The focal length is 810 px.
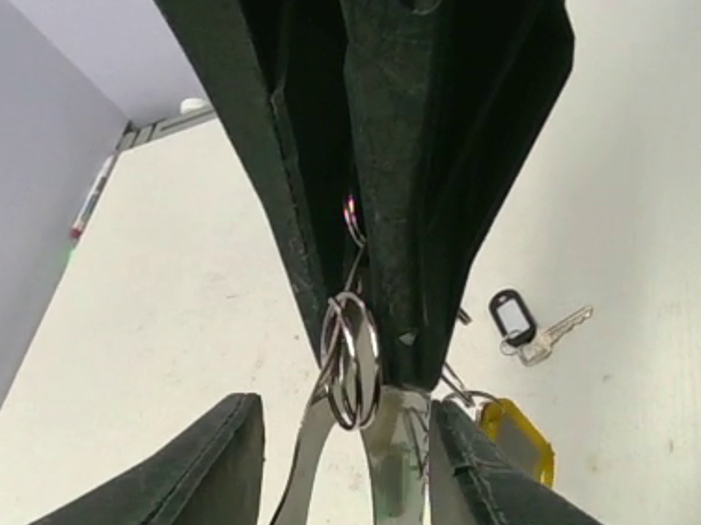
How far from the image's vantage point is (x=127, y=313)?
30.50 inches

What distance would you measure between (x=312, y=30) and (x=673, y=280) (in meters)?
0.390

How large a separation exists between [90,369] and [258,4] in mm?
680

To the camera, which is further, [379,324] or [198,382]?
[198,382]

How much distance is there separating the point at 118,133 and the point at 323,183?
961 millimetres

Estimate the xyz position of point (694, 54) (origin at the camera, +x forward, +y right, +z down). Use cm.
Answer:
(57.3, 24.4, -14.6)

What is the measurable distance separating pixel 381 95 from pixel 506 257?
17.31 inches

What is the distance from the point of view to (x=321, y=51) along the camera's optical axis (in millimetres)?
141

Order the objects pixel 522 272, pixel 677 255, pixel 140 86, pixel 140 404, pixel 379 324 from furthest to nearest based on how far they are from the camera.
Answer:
pixel 140 86 > pixel 140 404 > pixel 522 272 > pixel 677 255 > pixel 379 324

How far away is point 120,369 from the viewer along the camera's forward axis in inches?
28.60

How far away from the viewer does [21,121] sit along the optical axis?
0.927 metres

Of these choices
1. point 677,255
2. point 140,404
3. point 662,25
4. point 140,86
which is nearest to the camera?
point 677,255

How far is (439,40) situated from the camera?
12.0 cm

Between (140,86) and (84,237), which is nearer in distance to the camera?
(84,237)

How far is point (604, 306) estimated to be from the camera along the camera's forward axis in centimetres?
48.6

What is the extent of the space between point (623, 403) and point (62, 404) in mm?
519

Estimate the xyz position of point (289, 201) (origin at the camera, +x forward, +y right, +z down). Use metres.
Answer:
(0.143, -0.010, -0.010)

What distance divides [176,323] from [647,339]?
0.421 m

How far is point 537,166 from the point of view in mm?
590

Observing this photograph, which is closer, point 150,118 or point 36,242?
point 36,242

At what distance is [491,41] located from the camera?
14.5 cm

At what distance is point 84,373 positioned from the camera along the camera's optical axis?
29.68 inches

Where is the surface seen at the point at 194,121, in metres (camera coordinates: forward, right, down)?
(0.969, -0.182, -0.164)
